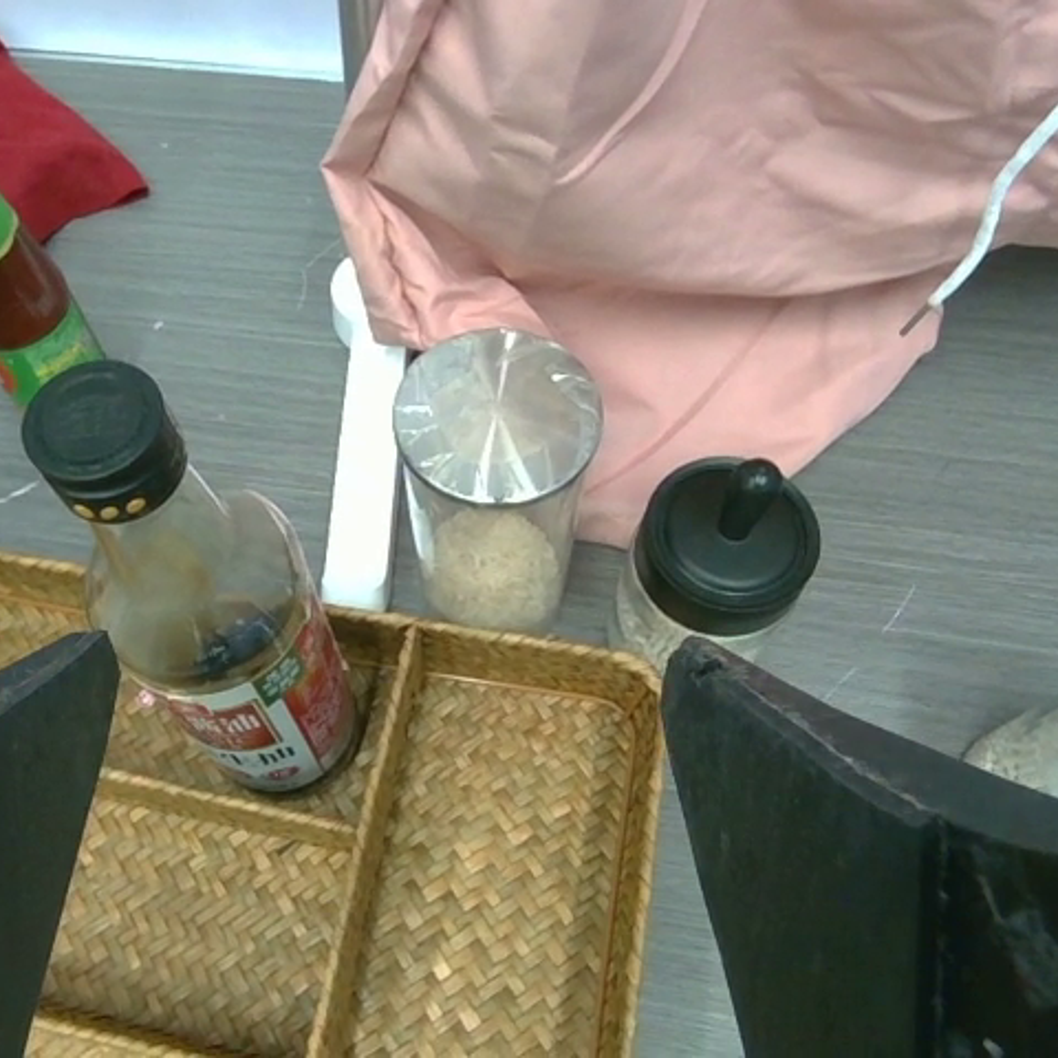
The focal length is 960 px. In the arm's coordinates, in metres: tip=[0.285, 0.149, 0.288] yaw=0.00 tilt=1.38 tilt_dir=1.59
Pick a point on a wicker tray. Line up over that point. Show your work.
Wicker tray: at (512, 882)
Spot straight below the gripper: (445, 910)
Gap right in the picture ≈ 0.027 m
Gap up in the picture ≈ 0.010 m
Picture right, in the arm's axes = (cos(yaw), sin(yaw)) = (cos(0.00), sin(0.00)) = (1.000, 0.000)
Picture up, in the arm's axes = (-sin(yaw), cos(yaw)) = (0.000, 1.000)
Move = gap right × picture right + gap up × picture up = 0.027 × (1.000, 0.000) + 0.010 × (0.000, 1.000) = (0.027, 0.010) m
Target = tip + move = (0.285, 0.149) + (0.027, 0.010) = (0.312, 0.159) m
Distance to move = √(0.027² + 0.010²) = 0.029 m
Lined up before moving (within 0.02 m)? 0.029 ≥ 0.02, so no
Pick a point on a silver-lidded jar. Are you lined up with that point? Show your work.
Silver-lidded jar: at (494, 419)
Spot straight below the gripper: (445, 910)
Gap right in the picture ≈ 0.025 m
Gap up in the picture ≈ 0.128 m
Picture right, in the arm's axes = (cos(yaw), sin(yaw)) = (cos(0.00), sin(0.00)) = (1.000, 0.000)
Picture up, in the arm's axes = (-sin(yaw), cos(yaw)) = (0.000, 1.000)
Move = gap right × picture right + gap up × picture up = 0.025 × (1.000, 0.000) + 0.128 × (0.000, 1.000) = (0.025, 0.128) m
Target = tip + move = (0.285, 0.149) + (0.025, 0.128) = (0.310, 0.277) m
Distance to move = √(0.025² + 0.128²) = 0.130 m
Lined up (within 0.02 m)? 0.130 ≥ 0.02, so no
